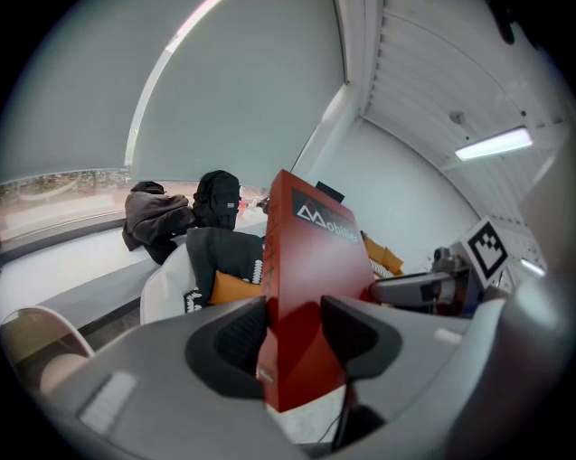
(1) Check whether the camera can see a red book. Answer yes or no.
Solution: Yes
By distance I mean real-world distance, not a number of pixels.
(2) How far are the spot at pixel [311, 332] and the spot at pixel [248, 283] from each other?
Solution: 0.70 m
